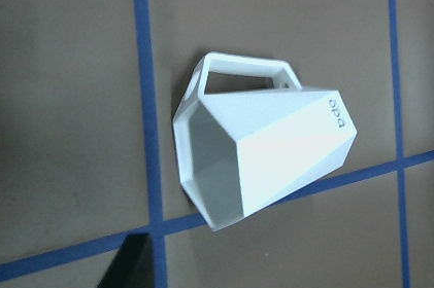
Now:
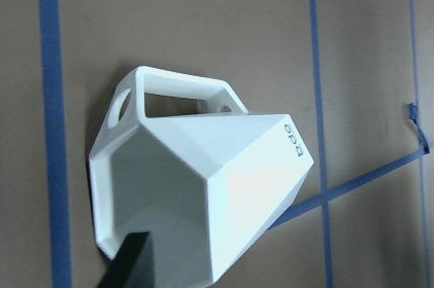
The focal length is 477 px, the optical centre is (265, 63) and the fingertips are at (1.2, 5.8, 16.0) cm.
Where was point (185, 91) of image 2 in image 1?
[249, 71]
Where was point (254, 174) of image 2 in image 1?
[287, 140]
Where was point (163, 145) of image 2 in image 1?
[212, 115]
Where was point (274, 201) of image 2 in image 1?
[309, 162]
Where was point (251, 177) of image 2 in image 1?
[283, 142]
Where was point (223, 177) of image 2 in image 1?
[253, 141]
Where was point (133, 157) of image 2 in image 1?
[202, 122]
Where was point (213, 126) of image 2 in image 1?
[259, 100]
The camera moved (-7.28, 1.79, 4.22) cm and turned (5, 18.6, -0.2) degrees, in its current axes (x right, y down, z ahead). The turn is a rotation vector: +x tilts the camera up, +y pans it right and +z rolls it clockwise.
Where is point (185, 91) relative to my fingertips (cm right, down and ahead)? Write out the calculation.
In image 1: (249, 71)
Lens distortion: small
With the camera's turn undone = (249, 71) rotated by (-5, -18.6, 0.2) degrees = (86, 115)
Disparity in x = 86 - 185 = -99 px
Pixels from centre = 86 - 265 = -179 px
Depth = (focal length · move right - pixels from centre · move ahead) / disparity = (477 · (-7.28) - (-179) · 4.22) / (-99) = (-3472.56 - (-755.38)) / (-99) = -2717.18 / (-99) = 27.4 cm
Right of the camera = (x - centre x) · depth / focal length = (185 - 265) · 27.4 / 477 = -4.6 cm
Down from the camera = (y - centre y) · depth / focal length = (91 - 63) · 27.4 / 477 = 1.6 cm
Offset = (right, down, depth) - fingertips = (-4.6, 1.6, 27.4) - (1.2, 5.8, 16.0) = (-5.8, -4.2, 11.4) cm
Between the fingers? no
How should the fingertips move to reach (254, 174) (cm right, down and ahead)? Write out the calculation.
In image 1: (287, 140)
Lens distortion: small
With the camera's turn undone = (287, 140) rotated by (-5, -18.6, 0.2) degrees = (127, 188)
Disparity in x = 127 - 254 = -127 px
Pixels from centre = 127 - 265 = -138 px
Depth = (focal length · move right - pixels from centre · move ahead) / disparity = (477 · (-7.28) - (-138) · 4.22) / (-127) = (-3472.56 - (-582.36)) / (-127) = -2890.2 / (-127) = 22.8 cm
Right of the camera = (x - centre x) · depth / focal length = (254 - 265) · 22.8 / 477 = -0.5 cm
Down from the camera = (y - centre y) · depth / focal length = (174 - 63) · 22.8 / 477 = 5.3 cm
Offset = (right, down, depth) - fingertips = (-0.5, 5.3, 22.8) - (1.2, 5.8, 16.0) = (-1.7, -0.5, 6.8) cm
Between the fingers? no
